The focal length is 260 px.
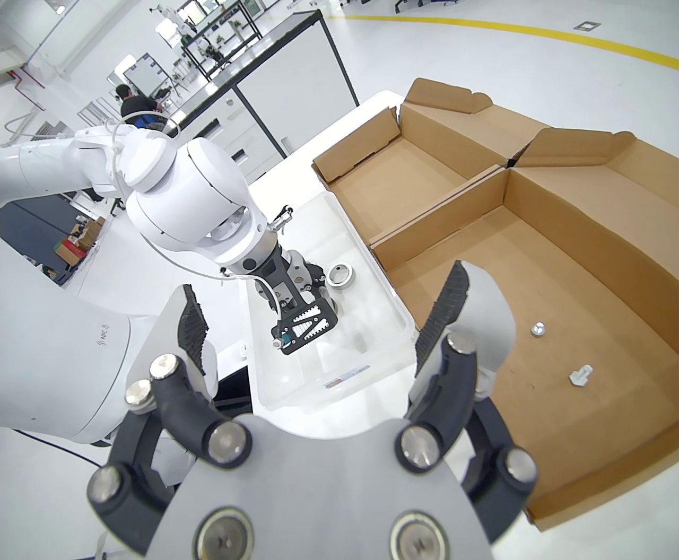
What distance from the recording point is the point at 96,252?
383.9 centimetres

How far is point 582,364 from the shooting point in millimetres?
238

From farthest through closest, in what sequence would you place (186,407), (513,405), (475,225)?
(475,225) → (513,405) → (186,407)

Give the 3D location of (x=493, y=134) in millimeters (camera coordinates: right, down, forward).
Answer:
(277, -225, 405)

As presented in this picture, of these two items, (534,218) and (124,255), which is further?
(124,255)

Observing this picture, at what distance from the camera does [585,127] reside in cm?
109.6

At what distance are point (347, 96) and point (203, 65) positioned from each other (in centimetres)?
397.9

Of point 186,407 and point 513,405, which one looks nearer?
point 186,407

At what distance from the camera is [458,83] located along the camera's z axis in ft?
5.683

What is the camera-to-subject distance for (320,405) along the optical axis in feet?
1.155

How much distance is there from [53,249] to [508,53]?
5.335m

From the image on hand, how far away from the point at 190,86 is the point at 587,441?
221.63 inches

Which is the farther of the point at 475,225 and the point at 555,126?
the point at 555,126

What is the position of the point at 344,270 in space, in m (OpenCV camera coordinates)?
(0.028, 0.001, 0.453)

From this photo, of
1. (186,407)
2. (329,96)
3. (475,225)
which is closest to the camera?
(186,407)

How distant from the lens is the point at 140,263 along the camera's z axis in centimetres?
276.8

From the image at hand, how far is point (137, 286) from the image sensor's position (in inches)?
98.79

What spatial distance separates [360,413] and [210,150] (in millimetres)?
340

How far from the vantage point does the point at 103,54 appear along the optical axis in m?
3.944

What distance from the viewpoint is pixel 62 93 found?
13.445ft

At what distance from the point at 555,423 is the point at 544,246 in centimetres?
20.7

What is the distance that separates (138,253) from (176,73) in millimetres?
3319

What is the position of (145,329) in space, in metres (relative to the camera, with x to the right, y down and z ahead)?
(-0.327, 0.107, 0.457)
